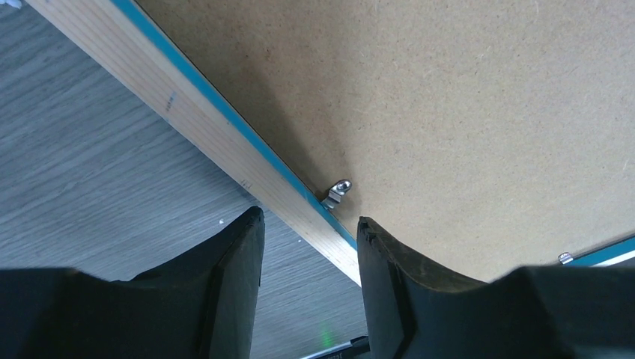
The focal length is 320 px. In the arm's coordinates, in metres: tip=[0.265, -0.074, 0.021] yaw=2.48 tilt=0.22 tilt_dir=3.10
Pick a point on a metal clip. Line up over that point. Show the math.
Metal clip: at (342, 186)
Where the gripper would land: (310, 219)
Error right in the picture ≈ 0.017 m
Error up in the picture ≈ 0.011 m
Picture right, in the arm's axes = (cos(yaw), sin(yaw)) = (cos(2.48), sin(2.48)) = (-0.789, 0.614)
Picture up, in the arm's axes = (-sin(yaw), cos(yaw)) = (-0.614, -0.789)
Move = error right * picture right + error up * picture up = 0.017 * (-0.789, 0.614) + 0.011 * (-0.614, -0.789) = (-0.020, 0.002) m
Target = tip + move = (0.265, -0.074) + (-0.020, 0.002) = (0.245, -0.072) m
Distance to move = sqrt((-0.020)^2 + 0.002^2) = 0.02010 m
Lined up before the move (within 0.02 m)? 0.02010 >= 0.02, so no
